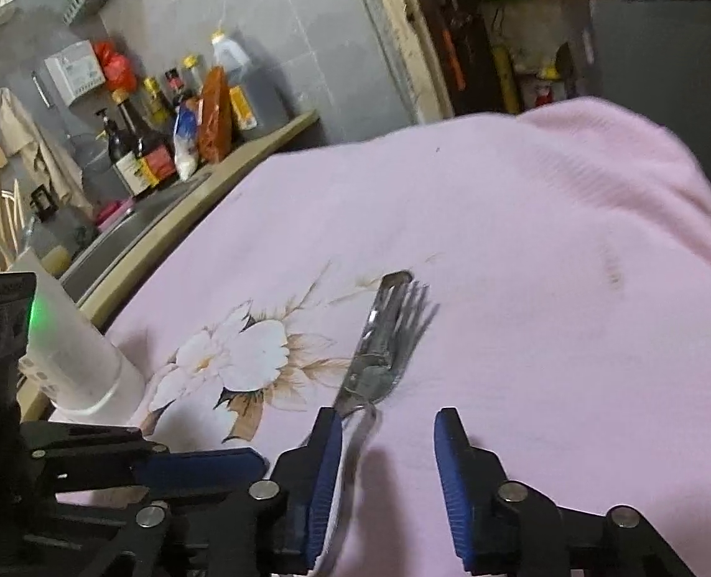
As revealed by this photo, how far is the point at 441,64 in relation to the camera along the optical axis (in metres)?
0.628

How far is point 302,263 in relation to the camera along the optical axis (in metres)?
0.261

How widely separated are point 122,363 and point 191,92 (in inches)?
31.04

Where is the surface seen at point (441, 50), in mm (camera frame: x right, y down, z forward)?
(158, -474, 637)

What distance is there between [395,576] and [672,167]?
0.268 m

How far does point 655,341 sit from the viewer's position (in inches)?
4.64

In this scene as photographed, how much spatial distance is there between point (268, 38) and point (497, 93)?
3.263 ft

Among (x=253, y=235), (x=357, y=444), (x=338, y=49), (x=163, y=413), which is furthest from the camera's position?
(x=338, y=49)

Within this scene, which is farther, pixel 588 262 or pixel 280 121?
pixel 280 121

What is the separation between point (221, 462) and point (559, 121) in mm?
323

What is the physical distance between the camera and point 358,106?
0.696m

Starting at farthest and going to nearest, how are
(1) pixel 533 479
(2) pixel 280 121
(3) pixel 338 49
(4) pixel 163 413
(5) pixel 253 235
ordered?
(2) pixel 280 121 > (3) pixel 338 49 > (5) pixel 253 235 > (4) pixel 163 413 > (1) pixel 533 479

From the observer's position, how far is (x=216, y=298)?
11.09 inches

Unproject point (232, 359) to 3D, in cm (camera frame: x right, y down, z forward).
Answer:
(-7.3, 4.1, 21.5)

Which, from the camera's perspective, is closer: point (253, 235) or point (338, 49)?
point (253, 235)

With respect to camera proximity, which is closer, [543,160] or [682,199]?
[682,199]

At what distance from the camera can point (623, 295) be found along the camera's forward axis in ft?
0.458

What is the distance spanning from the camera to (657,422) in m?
0.096

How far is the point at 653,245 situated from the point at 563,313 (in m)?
0.067

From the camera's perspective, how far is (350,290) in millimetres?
221

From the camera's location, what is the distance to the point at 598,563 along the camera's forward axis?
54 millimetres

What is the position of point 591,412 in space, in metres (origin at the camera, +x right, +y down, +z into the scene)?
(0.084, 0.043, 0.113)

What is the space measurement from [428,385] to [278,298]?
0.407 feet
